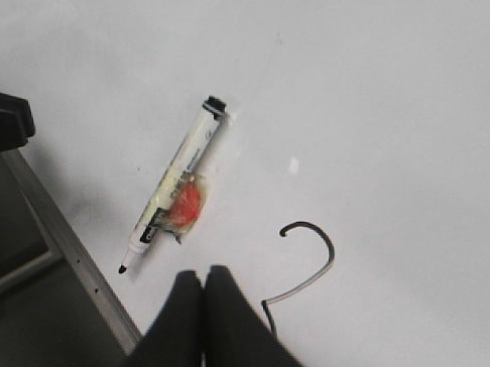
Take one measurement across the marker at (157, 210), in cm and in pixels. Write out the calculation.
Physical size: about 14.0 cm
Edge pixels: (123, 272), (219, 99)
Size in pixels = sqrt((219 - 123)^2 + (272 - 99)^2) = 198 px
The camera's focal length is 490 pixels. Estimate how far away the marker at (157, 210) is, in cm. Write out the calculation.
Depth = focal length * physical size / size in pixels = 490 * 14.0 / 198 = 34.6 cm
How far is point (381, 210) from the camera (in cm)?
26.1
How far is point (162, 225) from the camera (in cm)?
33.6
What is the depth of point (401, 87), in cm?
26.4
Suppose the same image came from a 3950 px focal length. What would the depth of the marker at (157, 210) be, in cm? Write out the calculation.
Depth = focal length * physical size / size in pixels = 3950 * 14.0 / 198 = 279.3 cm
